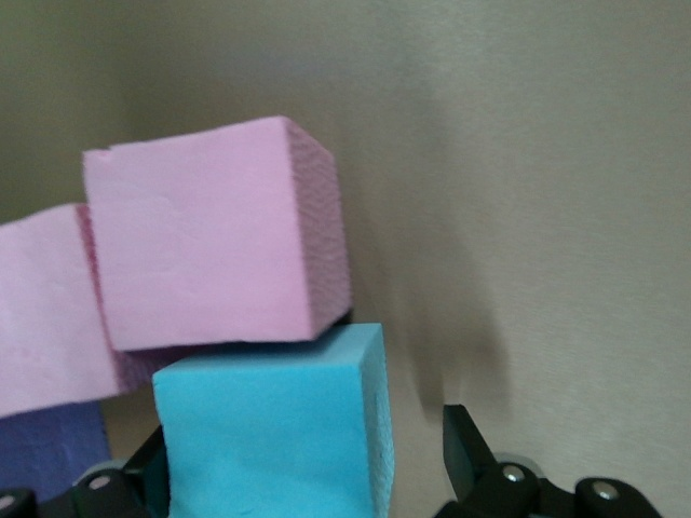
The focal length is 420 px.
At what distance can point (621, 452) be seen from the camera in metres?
0.151

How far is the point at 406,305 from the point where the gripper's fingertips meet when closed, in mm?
54

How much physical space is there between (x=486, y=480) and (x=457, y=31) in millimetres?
151

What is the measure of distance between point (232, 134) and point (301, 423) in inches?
3.11

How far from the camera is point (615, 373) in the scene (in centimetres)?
15.0

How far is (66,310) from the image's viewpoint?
0.121 meters

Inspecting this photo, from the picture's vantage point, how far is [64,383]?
12.3cm

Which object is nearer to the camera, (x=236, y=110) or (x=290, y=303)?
(x=290, y=303)

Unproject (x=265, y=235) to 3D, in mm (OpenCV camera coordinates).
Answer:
(-22, -7, 109)

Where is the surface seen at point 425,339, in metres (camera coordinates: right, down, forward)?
(0.030, 0.031, 0.163)

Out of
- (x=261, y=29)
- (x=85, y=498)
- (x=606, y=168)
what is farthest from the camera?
(x=261, y=29)

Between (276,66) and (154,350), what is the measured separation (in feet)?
0.393

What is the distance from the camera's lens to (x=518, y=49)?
0.152 m

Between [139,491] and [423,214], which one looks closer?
[139,491]

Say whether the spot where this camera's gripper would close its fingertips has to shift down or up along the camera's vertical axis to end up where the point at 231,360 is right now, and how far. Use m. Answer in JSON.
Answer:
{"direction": "up", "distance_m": 0.031}

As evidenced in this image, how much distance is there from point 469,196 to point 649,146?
0.063 metres

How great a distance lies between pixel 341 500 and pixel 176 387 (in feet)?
0.180

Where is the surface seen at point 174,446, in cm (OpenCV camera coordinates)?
(-4.9, 5.3, 11.8)

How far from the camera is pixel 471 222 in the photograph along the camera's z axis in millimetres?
158

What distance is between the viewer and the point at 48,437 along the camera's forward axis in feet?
0.550

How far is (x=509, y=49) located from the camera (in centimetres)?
15.3

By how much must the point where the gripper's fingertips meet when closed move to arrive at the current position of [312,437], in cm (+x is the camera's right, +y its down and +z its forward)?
(0.1, -1.2, -5.2)

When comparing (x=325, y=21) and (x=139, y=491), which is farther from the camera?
(x=325, y=21)

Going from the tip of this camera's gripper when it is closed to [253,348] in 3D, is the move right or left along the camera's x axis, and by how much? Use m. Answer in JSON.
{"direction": "left", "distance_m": 0.019}

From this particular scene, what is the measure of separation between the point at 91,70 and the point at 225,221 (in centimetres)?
13.9

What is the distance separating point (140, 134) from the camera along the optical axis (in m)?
0.186

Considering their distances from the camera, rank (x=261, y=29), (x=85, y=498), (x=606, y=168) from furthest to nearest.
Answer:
(x=261, y=29)
(x=606, y=168)
(x=85, y=498)
